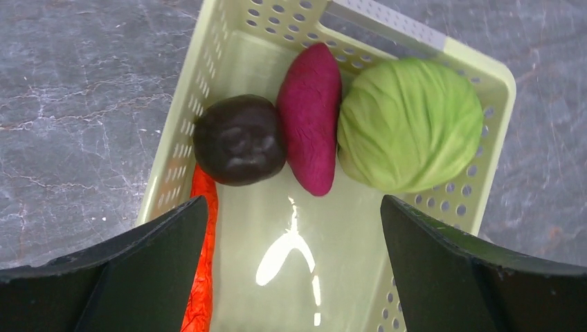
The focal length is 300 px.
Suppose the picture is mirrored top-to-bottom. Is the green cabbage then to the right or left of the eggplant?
Right
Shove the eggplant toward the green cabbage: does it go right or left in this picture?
Right
